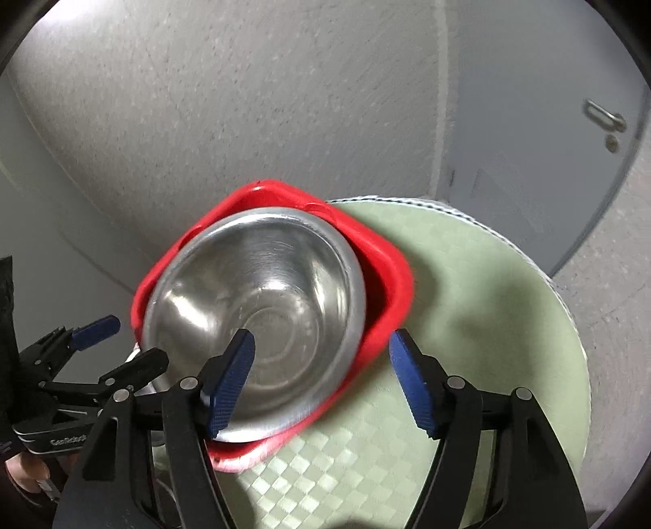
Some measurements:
[request] So which is further, the round pale green checked table located at <488, 325> or the spot at pixel <250, 436>?
A. the round pale green checked table located at <488, 325> B. the spot at pixel <250, 436>
[reply] A. the round pale green checked table located at <488, 325>
[request] what is distance of the spot at pixel <317, 165> to the camera
A. 53cm B. 103cm
[reply] B. 103cm
[request] Looking at this photo, is the spot at pixel <479, 167> or the spot at pixel <204, 111> farther from where the picture was taken?
A. the spot at pixel <479, 167> B. the spot at pixel <204, 111>
[reply] A. the spot at pixel <479, 167>
[request] Between the spot at pixel <419, 398> and the spot at pixel <344, 228>, what's closest to the camera?
A. the spot at pixel <419, 398> B. the spot at pixel <344, 228>
[reply] A. the spot at pixel <419, 398>
[request] Give me the depth of the spot at pixel <459, 167>.
A. 177cm B. 104cm C. 303cm D. 519cm
[reply] B. 104cm
[request] In the actual world, the round pale green checked table located at <488, 325> is how far from the spot at pixel <250, 436>?
A. 13cm B. 20cm
[reply] B. 20cm
